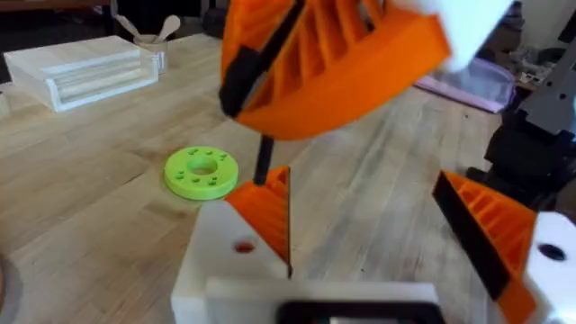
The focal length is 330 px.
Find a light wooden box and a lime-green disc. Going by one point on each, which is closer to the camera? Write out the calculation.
Light wooden box: pixel (70, 75), depth: about 48.9 cm
Lime-green disc: pixel (201, 167), depth: about 42.3 cm
Compare the depths: 42.3 < 48.9
Closer: lime-green disc
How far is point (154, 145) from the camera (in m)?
0.46
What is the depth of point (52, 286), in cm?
27.8
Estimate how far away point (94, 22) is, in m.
3.12
